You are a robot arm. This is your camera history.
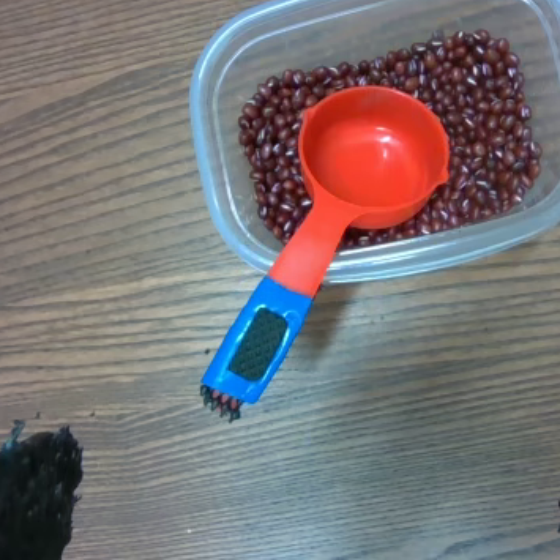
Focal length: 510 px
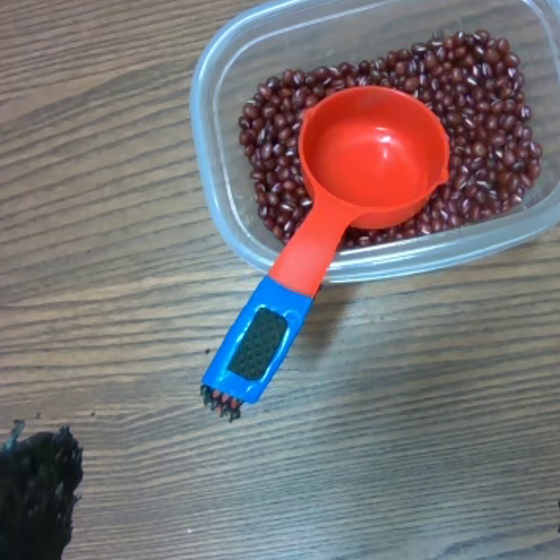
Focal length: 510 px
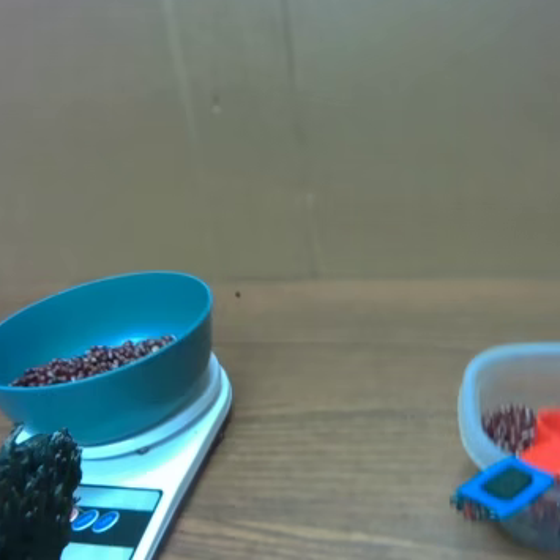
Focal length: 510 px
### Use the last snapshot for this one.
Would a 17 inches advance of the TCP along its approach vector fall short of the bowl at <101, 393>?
No.

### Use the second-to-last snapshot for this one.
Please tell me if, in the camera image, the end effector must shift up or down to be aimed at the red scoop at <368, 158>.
Up.

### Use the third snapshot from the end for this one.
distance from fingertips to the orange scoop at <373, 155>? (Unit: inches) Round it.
~7 inches.

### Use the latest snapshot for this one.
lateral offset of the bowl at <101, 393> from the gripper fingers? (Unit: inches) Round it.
6 inches to the left.

